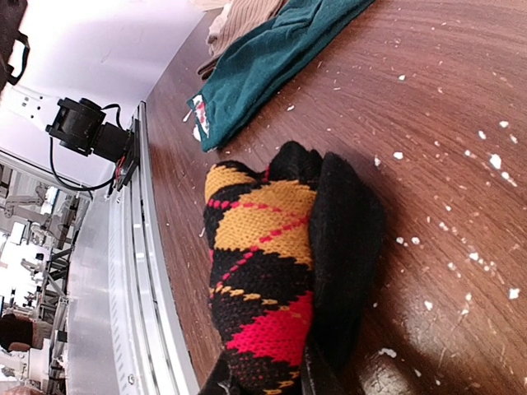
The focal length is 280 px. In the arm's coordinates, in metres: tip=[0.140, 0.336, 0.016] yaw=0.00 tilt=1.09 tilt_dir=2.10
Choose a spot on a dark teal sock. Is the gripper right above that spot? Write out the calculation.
Dark teal sock: at (269, 55)
Going straight down, the gripper lands at: (304, 342)
Error right in the picture ~ -0.008 m
Error up in the picture ~ 0.180 m
Picture right, in the arm's axes = (cos(yaw), sin(yaw)) = (cos(0.00), sin(0.00)) = (1.000, 0.000)
Picture up, in the arm's axes = (-sin(yaw), cos(yaw)) = (0.000, 1.000)
Move = error right * picture right + error up * picture up = -0.008 * (1.000, 0.000) + 0.180 * (0.000, 1.000) = (-0.008, 0.180) m
New position = tip + move = (0.140, 0.336) + (-0.008, 0.180) = (0.132, 0.516) m
Length of the move = sqrt((-0.008)**2 + 0.180**2) = 0.180 m
Lined up (within 0.02 m)? 0.180 >= 0.02, so no
